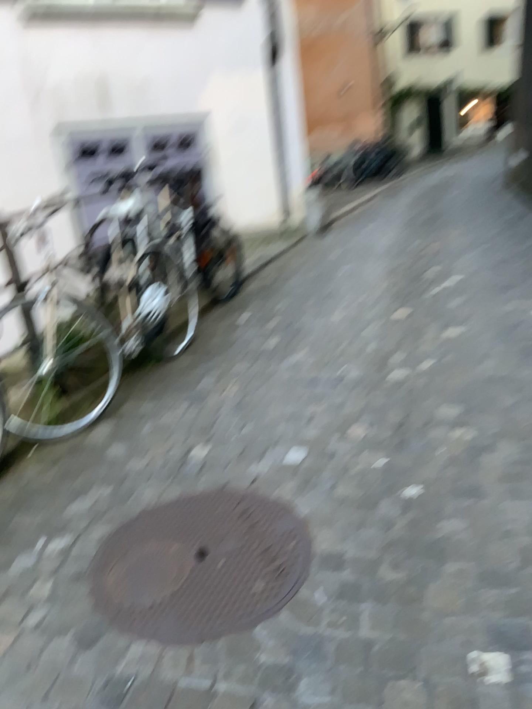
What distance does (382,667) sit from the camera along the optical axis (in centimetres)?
147

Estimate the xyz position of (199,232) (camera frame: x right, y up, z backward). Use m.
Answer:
(-0.52, 0.90, -4.67)

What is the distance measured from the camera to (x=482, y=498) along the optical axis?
207 cm

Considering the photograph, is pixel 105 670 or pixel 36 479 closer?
pixel 105 670

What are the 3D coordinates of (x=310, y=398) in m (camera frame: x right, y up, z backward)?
(0.23, -0.27, -3.02)

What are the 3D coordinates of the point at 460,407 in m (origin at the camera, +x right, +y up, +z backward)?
(0.91, -0.28, -2.74)

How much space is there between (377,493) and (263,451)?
0.58 metres

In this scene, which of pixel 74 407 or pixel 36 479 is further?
pixel 74 407

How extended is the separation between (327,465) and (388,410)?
1.81 feet

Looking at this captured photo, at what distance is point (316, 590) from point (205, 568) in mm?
380

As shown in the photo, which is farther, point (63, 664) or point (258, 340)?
point (258, 340)

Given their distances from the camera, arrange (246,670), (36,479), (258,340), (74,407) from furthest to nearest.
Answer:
1. (258,340)
2. (74,407)
3. (36,479)
4. (246,670)

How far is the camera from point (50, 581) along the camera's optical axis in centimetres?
193

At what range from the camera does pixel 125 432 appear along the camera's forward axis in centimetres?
293

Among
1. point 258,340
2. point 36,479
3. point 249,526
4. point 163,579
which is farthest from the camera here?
point 258,340

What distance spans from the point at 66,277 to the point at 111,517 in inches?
55.4

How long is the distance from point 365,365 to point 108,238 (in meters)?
1.79

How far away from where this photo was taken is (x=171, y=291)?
374 cm

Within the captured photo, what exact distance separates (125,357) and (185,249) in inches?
41.5

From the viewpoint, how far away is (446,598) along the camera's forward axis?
1657 millimetres

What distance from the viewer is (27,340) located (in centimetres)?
285

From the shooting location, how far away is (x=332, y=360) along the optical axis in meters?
3.47

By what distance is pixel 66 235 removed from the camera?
2865 mm
